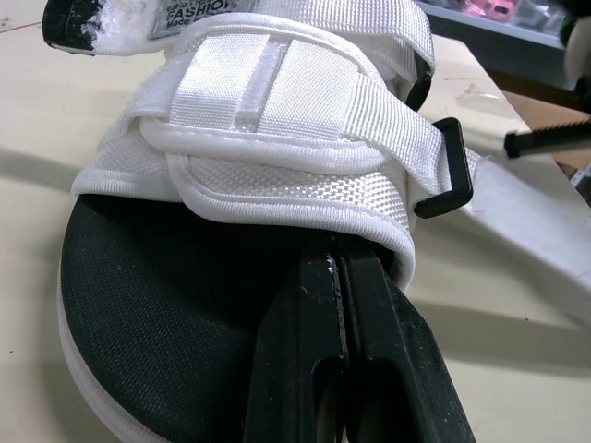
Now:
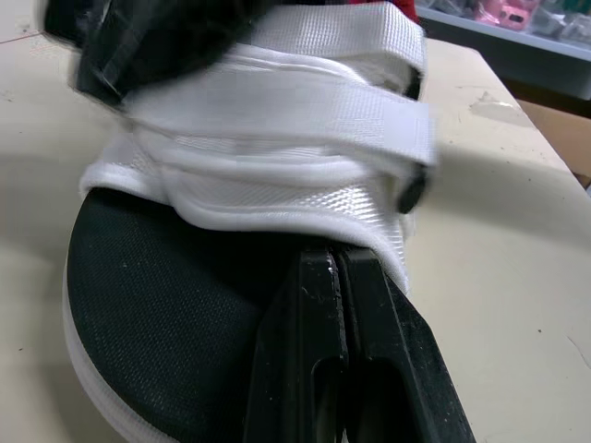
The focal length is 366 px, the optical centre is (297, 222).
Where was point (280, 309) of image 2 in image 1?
on the gripper
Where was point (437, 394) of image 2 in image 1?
on the gripper
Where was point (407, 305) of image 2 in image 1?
on the gripper
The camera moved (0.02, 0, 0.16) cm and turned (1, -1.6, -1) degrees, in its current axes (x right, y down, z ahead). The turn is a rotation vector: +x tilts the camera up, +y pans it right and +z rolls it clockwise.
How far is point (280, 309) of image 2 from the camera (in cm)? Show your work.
Match in image 1: it moves with the camera, so can't triangulate
Depth: about 6.8 cm
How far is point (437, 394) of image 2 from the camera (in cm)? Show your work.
Match in image 1: it moves with the camera, so can't triangulate
Depth: about 5.4 cm
